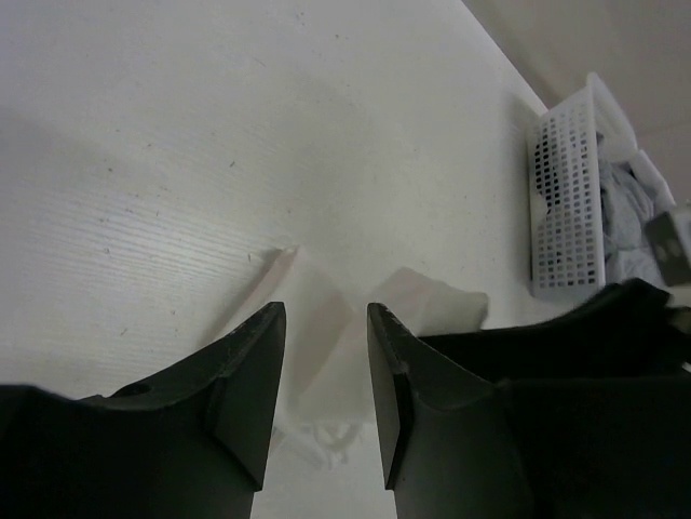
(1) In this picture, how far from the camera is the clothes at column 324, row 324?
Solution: 13.0 inches
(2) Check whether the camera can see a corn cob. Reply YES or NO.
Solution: NO
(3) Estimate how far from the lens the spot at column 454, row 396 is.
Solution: 2.7 inches
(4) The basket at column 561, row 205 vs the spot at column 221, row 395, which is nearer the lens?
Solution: The spot at column 221, row 395
